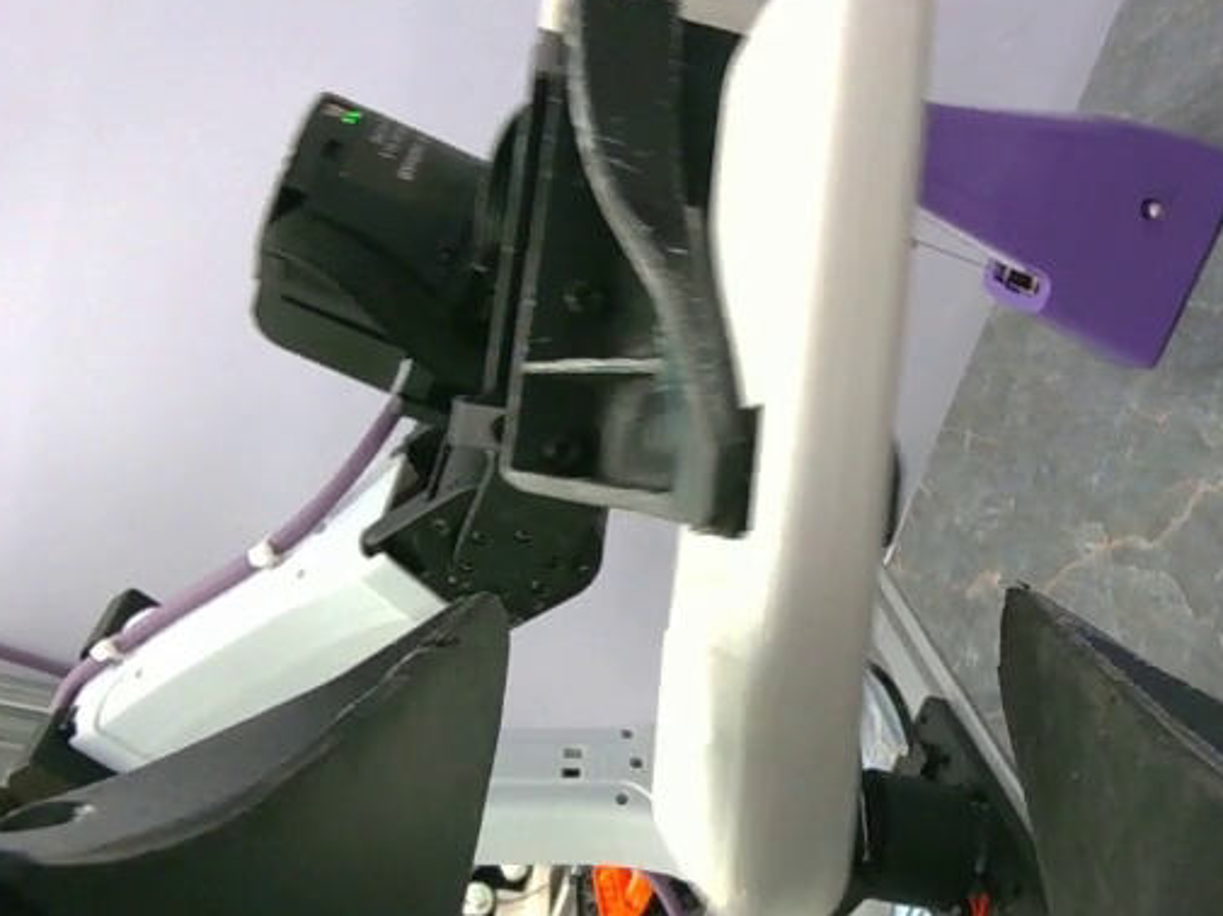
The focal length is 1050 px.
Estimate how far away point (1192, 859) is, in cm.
8.3
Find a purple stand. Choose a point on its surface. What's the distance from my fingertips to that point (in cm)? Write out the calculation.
Where the fingertips would meet: pixel (750, 616), depth: about 14.9 cm
Purple stand: pixel (1088, 195), depth: about 48.1 cm
Forward = object depth - fingertip depth = 48.1 - 14.9 = 33.2 cm
Right of the fingertips: about 15.3 cm
Down from the fingertips: about -15.5 cm
Straight-line distance = sqrt(forward^2 + right^2 + down^2) = sqrt(33.2^2 + 15.3^2 + (-15.5)^2) = 39.7 cm
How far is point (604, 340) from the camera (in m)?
0.207
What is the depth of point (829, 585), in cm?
13.2
